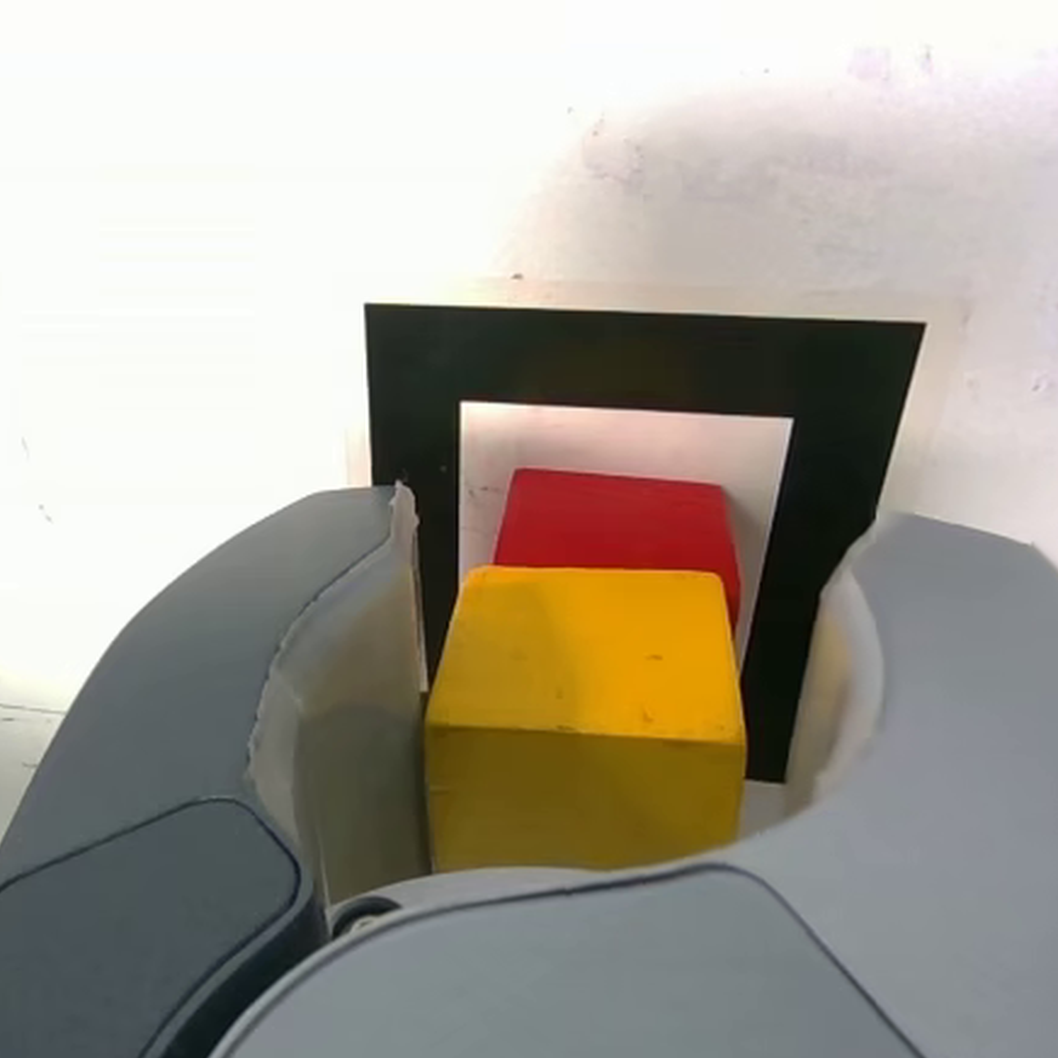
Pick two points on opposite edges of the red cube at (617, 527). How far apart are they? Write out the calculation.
Physical size ≈ 4.2 cm
Edge pixels: (508, 497), (738, 560)
Size in the image = √((738 − 508)² + (560 − 497)²) = 238 px
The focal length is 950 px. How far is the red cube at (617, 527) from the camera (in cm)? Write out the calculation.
Distance = focal length × physical size / size in the image = 950 × 4.2 / 238 = 16.8 cm
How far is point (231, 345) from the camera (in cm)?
18.5
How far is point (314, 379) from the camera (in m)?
0.18
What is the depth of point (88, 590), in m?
0.22
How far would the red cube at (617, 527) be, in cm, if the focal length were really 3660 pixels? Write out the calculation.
Distance = focal length × physical size / size in the image = 3660 × 4.2 / 238 = 64.6 cm
